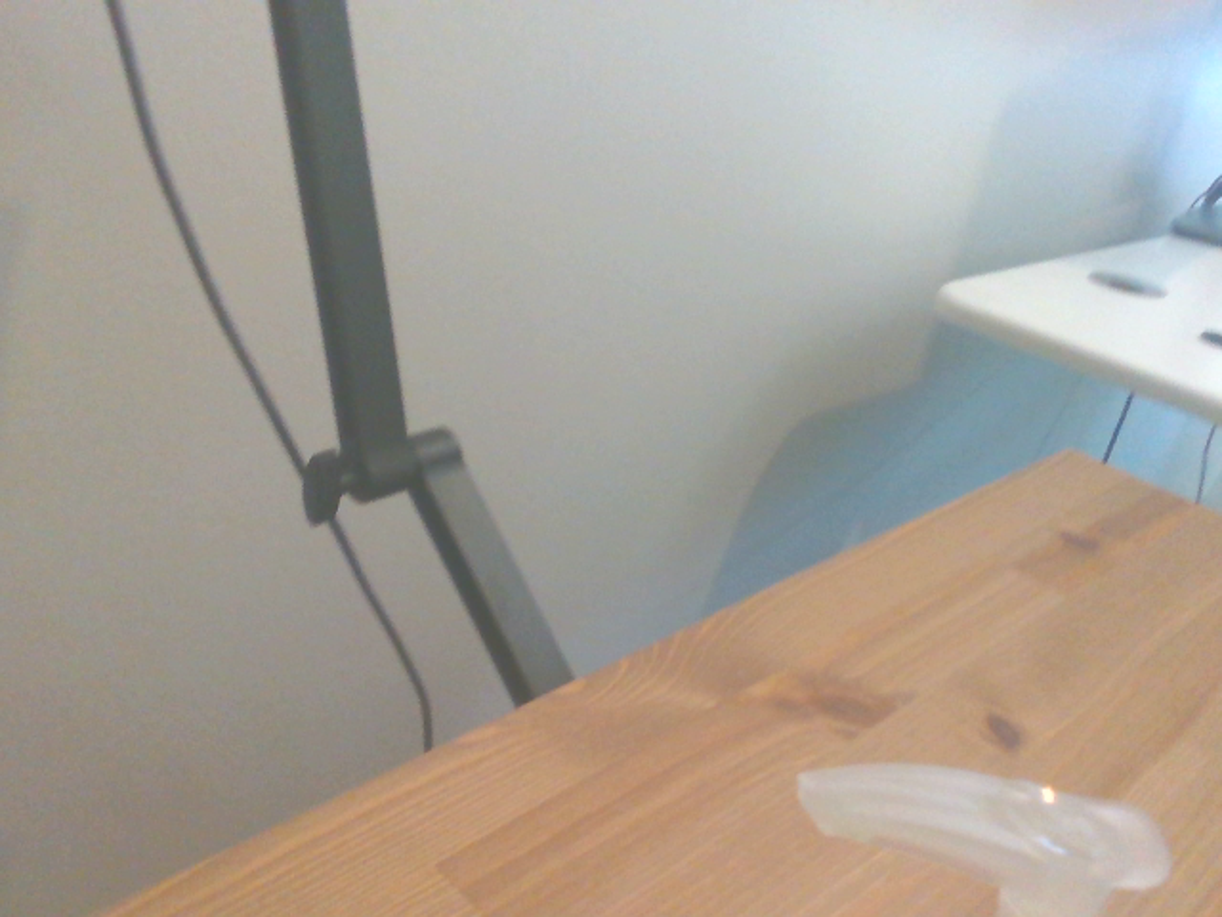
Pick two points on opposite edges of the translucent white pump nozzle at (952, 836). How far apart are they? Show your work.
Real size ≈ 12.6 cm
Edges: (806, 811), (1167, 875)
Size in the image = sqrt((1167 - 806)^2 + (875 - 811)^2) = 367 px
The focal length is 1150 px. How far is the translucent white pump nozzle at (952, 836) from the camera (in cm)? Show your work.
Depth = focal length * real size / size in the image = 1150 * 12.6 / 367 = 39.5 cm
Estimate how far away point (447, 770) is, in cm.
39.3
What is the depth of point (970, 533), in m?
0.599
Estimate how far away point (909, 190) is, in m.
0.979
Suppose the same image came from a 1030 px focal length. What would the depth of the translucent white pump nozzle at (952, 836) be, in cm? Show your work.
Depth = focal length * real size / size in the image = 1030 * 12.6 / 367 = 35.4 cm
